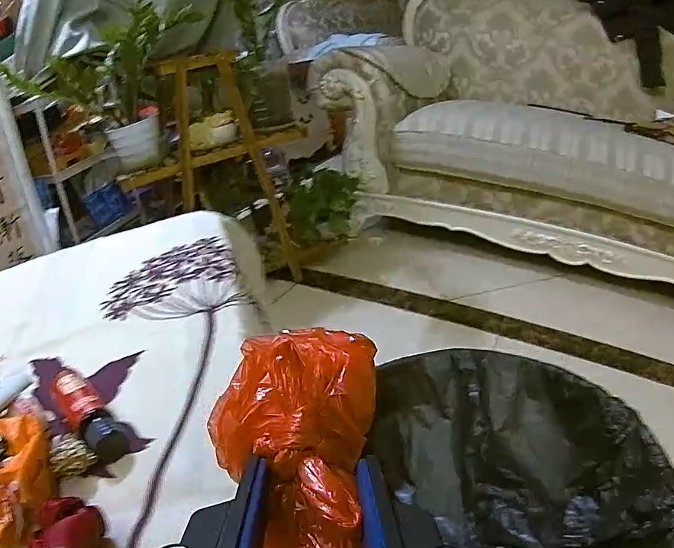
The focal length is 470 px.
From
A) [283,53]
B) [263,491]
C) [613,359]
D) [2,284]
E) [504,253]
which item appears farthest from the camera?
[283,53]

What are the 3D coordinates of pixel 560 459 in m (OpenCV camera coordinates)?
(0.183, 0.142, 0.327)

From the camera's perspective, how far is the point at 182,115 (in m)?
1.161

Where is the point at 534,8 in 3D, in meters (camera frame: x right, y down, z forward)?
(0.838, -1.173, 1.661)

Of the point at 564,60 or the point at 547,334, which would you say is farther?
the point at 564,60

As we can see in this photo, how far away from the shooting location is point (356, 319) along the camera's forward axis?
136.1 centimetres

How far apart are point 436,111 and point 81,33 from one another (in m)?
1.157

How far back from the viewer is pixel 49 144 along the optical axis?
3.868 feet

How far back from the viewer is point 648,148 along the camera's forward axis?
1.180 meters

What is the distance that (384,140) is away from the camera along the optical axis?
5.199 feet

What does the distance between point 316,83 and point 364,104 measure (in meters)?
0.209

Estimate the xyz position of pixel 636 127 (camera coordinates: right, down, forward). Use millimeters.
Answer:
(1025, -552, 1337)

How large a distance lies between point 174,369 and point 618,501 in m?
0.321

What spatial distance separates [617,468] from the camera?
286mm

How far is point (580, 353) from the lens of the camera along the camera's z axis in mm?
1158

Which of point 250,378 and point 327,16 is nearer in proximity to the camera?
point 250,378

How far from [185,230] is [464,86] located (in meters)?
1.790

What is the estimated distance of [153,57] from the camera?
129.3 cm

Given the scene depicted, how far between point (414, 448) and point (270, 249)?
4.195 ft

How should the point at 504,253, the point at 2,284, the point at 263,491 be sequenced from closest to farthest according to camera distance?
the point at 263,491 → the point at 2,284 → the point at 504,253

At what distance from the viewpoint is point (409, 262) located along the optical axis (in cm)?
160.9

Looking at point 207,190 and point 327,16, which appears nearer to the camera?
point 207,190

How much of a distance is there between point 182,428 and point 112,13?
5.039ft
